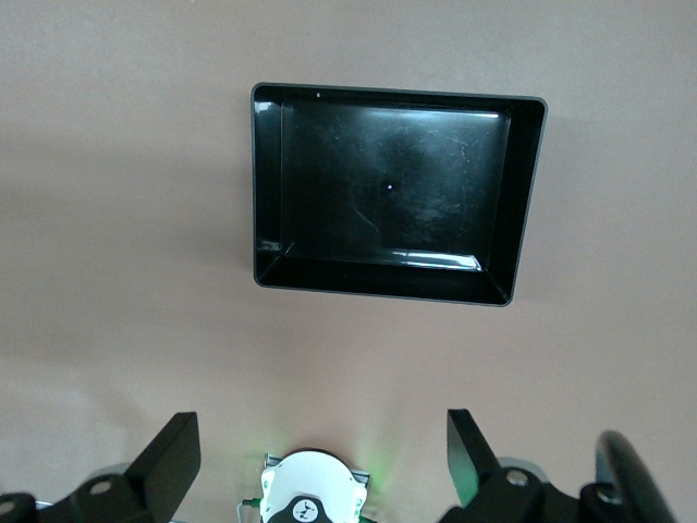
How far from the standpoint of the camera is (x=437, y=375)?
0.662 m

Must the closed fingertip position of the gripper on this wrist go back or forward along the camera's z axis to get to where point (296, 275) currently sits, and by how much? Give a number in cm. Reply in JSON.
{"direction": "forward", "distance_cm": 40.7}

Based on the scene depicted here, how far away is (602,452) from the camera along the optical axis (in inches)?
5.19

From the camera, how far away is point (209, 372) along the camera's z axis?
2.305 feet

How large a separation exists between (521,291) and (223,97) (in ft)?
1.629

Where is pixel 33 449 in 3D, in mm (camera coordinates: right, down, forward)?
(-606, 355, 796)

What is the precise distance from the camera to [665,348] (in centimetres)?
61.1

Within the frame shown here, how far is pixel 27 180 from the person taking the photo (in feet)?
2.057

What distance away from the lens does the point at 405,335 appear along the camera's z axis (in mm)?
648

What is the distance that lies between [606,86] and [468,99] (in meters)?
0.190

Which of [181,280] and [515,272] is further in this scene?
[181,280]

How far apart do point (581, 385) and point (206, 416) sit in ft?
2.027

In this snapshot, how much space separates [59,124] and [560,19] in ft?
2.234

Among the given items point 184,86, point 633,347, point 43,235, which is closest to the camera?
point 184,86

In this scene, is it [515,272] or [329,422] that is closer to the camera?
[515,272]

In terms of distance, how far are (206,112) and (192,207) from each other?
136 mm

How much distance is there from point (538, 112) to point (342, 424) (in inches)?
21.59

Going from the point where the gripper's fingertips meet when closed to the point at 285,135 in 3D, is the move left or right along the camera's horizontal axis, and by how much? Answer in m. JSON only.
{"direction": "left", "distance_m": 0.079}

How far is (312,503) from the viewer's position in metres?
0.644

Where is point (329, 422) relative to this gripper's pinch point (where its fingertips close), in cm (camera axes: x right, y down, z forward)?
(-2.6, 20.8, 54.5)

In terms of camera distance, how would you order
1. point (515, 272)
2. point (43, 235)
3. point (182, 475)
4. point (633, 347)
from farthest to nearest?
point (43, 235) > point (633, 347) > point (515, 272) > point (182, 475)

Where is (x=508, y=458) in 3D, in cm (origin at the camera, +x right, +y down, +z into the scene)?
(26.1, 32.5, 69.6)

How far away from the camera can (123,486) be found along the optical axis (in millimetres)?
105

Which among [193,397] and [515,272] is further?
[193,397]

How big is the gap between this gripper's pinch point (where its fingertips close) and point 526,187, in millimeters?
413

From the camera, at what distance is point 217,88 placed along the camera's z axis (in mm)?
564

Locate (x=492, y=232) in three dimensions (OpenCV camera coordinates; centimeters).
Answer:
(19.8, -4.3, 58.8)
